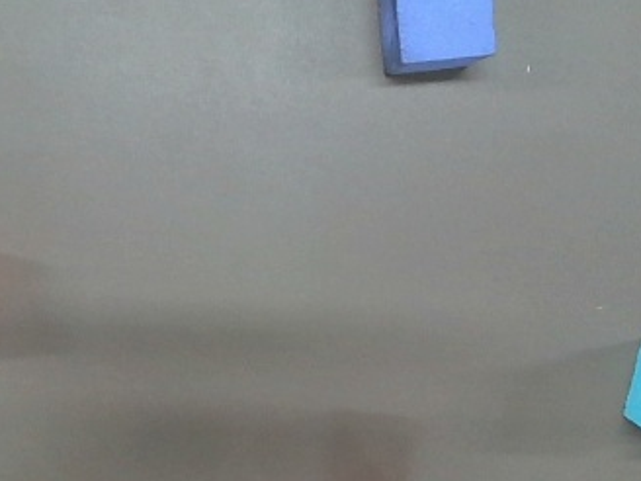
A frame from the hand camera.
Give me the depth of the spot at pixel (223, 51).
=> Around 20.7 inches
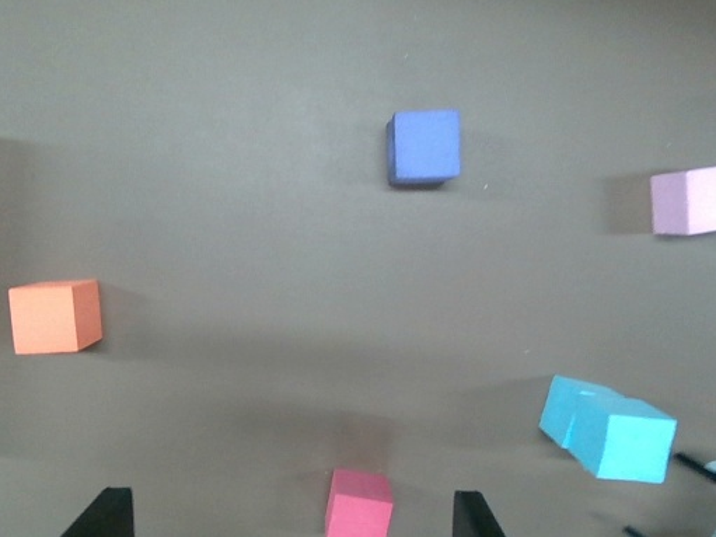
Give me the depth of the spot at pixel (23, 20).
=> Around 20.8 inches
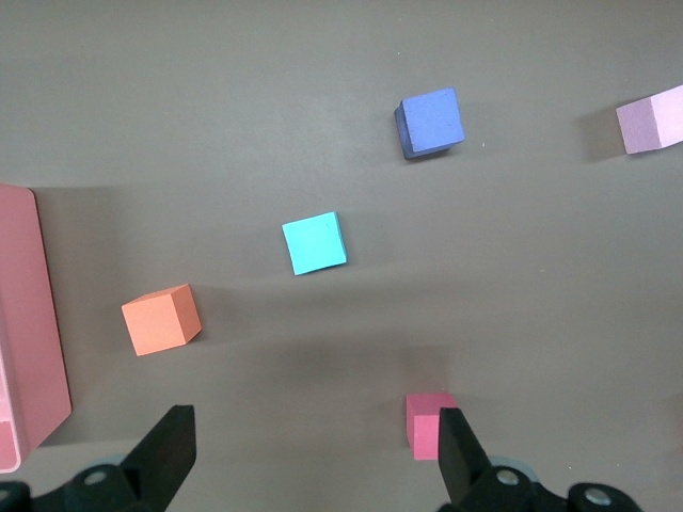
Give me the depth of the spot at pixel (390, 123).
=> Around 20.1 inches
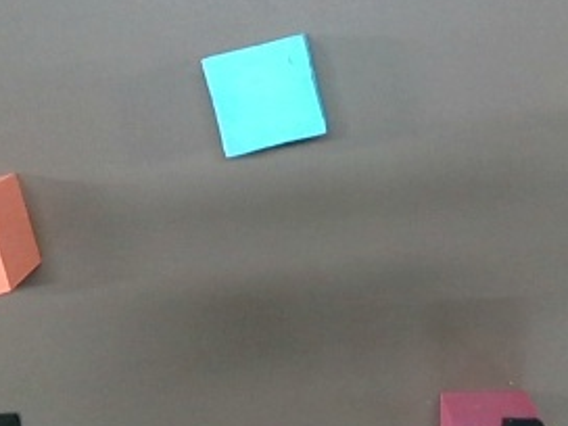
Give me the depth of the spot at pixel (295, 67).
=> Around 18.1 inches
